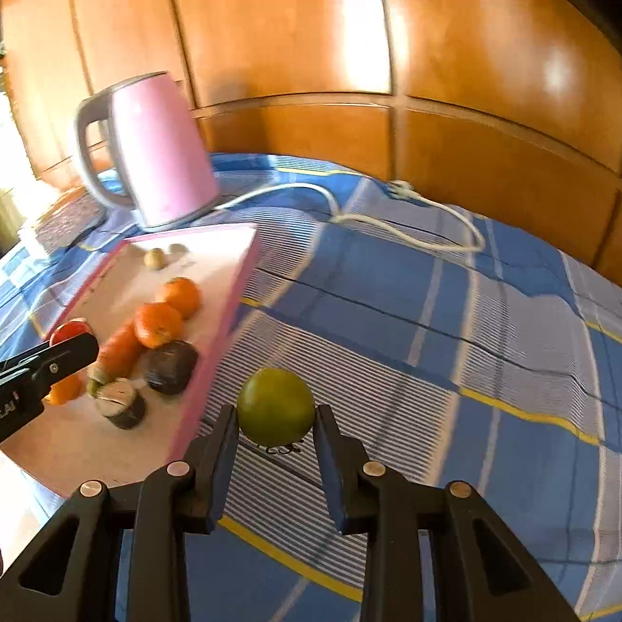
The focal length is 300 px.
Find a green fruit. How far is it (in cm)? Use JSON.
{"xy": [276, 405], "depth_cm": 10.7}
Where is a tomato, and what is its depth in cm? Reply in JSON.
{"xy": [69, 331], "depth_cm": 14.6}
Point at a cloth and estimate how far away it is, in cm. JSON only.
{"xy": [472, 335], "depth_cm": 20.6}
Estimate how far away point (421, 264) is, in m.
0.255
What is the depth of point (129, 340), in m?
0.215
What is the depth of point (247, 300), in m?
0.260
